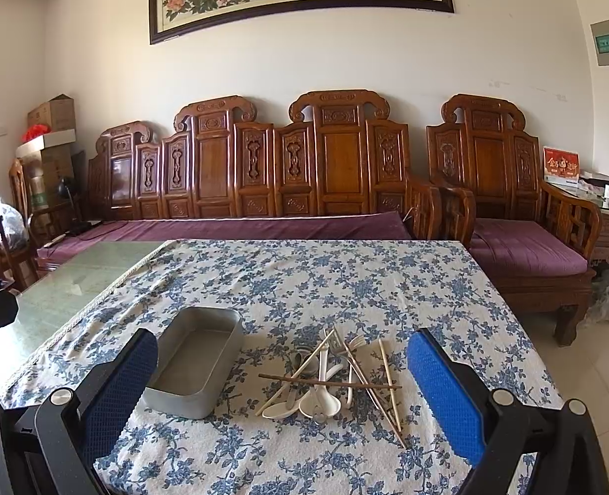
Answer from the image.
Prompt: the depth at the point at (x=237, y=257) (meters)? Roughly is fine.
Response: around 0.87m

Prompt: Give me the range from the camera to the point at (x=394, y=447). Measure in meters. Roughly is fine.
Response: around 0.31m

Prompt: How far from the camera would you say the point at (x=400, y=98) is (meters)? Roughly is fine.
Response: around 1.43m

